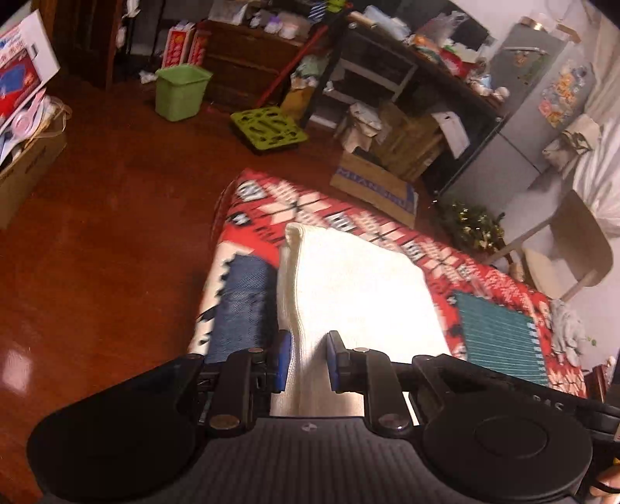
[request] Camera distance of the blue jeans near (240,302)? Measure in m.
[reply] 0.227 m
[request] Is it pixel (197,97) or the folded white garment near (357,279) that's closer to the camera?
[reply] The folded white garment near (357,279)
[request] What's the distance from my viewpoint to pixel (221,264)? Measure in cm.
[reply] 26.8 cm
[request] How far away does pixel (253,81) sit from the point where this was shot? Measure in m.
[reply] 1.250 m
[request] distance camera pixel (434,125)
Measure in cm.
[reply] 133.9 cm
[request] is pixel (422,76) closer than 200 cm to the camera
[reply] Yes
